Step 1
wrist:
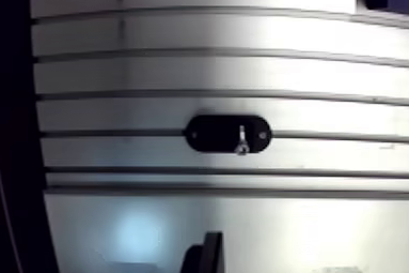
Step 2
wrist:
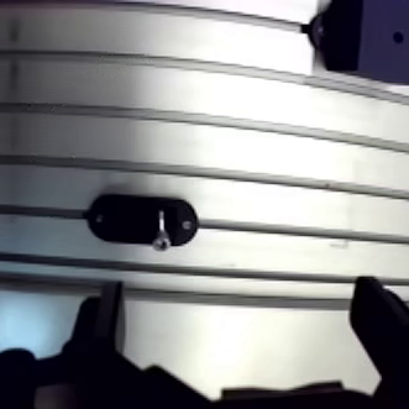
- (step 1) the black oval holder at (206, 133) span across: 0.05 m
